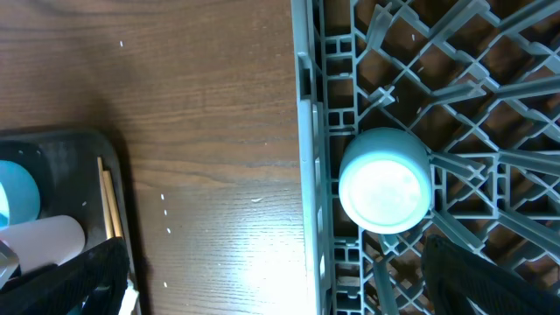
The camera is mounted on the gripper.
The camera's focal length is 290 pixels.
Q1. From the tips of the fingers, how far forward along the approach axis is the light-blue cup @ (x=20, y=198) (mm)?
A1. 217 millimetres

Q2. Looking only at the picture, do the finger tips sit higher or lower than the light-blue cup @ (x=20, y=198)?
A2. lower

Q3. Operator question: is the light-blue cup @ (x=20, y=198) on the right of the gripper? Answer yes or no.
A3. no

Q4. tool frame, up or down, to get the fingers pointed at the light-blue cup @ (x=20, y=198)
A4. down

